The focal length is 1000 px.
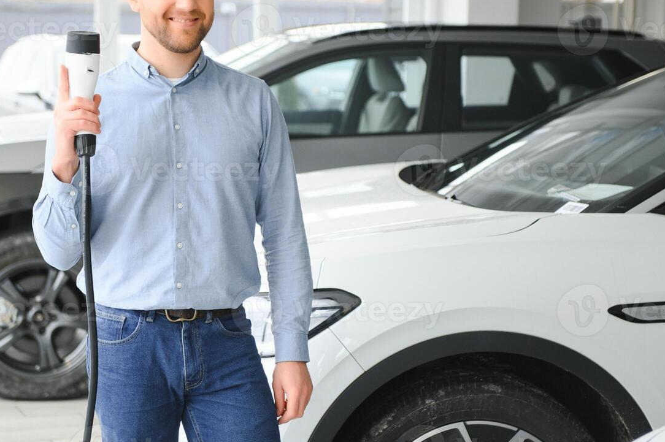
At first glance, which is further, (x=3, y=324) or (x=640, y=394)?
(x=3, y=324)

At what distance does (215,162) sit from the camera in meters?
2.00

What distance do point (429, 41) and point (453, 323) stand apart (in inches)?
125

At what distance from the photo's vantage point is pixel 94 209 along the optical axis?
198 cm

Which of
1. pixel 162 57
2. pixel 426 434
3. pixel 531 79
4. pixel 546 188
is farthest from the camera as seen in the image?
pixel 531 79

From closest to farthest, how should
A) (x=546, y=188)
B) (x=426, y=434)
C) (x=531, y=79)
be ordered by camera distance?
1. (x=426, y=434)
2. (x=546, y=188)
3. (x=531, y=79)

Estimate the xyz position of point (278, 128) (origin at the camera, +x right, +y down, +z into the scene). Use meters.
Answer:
(-0.11, -0.19, 2.09)

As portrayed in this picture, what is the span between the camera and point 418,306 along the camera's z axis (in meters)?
2.53

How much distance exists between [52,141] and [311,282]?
2.00 ft

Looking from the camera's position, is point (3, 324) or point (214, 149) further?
point (3, 324)

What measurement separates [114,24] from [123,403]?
7.63 m

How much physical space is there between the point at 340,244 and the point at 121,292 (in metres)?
0.87

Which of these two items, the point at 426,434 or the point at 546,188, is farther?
the point at 546,188

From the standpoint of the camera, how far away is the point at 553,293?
2.57 meters

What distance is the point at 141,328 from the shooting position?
77.3 inches

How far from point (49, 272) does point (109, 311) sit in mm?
2773

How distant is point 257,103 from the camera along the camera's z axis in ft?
6.78

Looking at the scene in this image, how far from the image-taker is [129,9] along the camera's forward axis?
9.31 metres

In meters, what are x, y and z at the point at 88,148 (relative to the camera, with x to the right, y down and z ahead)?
(-0.44, -0.13, 1.78)

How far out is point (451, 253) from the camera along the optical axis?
8.51 ft

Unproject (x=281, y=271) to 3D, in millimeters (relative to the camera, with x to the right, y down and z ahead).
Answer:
(-106, 105, 2104)

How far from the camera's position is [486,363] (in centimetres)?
265

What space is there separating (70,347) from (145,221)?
9.52ft
